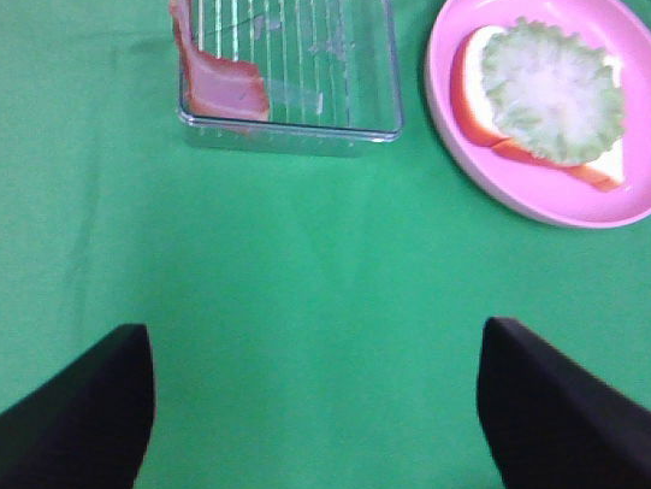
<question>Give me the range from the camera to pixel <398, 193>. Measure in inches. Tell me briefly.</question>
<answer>Maybe 15.7 in.</answer>
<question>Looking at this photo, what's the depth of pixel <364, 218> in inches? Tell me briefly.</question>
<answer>Its depth is about 15.2 in.</answer>
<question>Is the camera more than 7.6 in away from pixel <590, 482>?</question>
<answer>no</answer>
